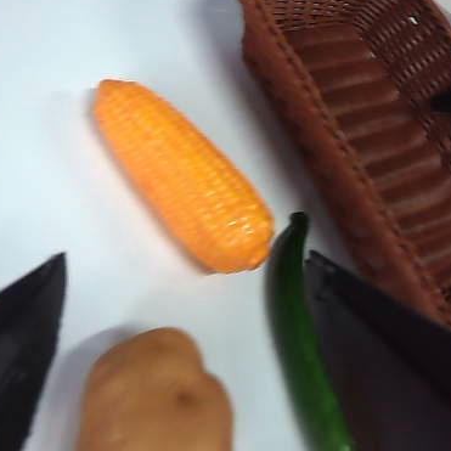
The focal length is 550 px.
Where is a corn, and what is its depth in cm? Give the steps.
Position in the image: (206, 202)
Endpoints: (99, 87), (259, 261)
Apparent size = sqrt((259 - 99)**2 + (261 - 87)**2) = 236 px
True size ~ 13.6 cm
Distance from the camera = focal length * true size / apparent size = 550 * 13.6 / 236 = 31.7 cm
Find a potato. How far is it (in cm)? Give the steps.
Position in the image: (151, 399)
Endpoints: (85, 389), (223, 389)
Apparent size = 223 - 85 = 138 px
True size ~ 5.7 cm
Distance from the camera = focal length * true size / apparent size = 550 * 5.7 / 138 = 22.7 cm
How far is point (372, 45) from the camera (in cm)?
47.7
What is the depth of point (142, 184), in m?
0.311
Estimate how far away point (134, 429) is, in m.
0.206
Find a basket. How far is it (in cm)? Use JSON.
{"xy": [446, 202], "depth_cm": 41.0}
